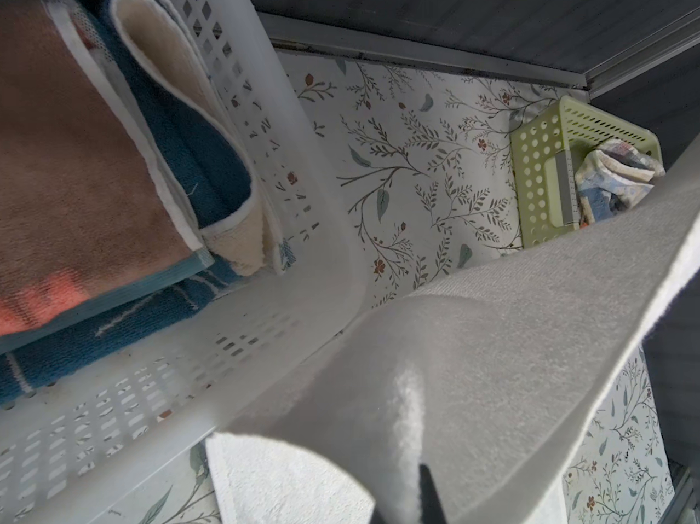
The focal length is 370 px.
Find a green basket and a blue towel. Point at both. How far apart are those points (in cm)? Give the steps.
Green basket: at (541, 138), depth ≈ 45.5 cm
Blue towel: at (1, 384), depth ≈ 18.2 cm
Offset in the image plane ≈ 42.3 cm
Depth offset = 45.5 - 18.2 = 27.3 cm
Distance = √(offset in the image plane² + depth offset²) = √(42.3² + 27.3²) = 50.3 cm
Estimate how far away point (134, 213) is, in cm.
19.4
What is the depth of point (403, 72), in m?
0.403
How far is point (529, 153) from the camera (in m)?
0.472
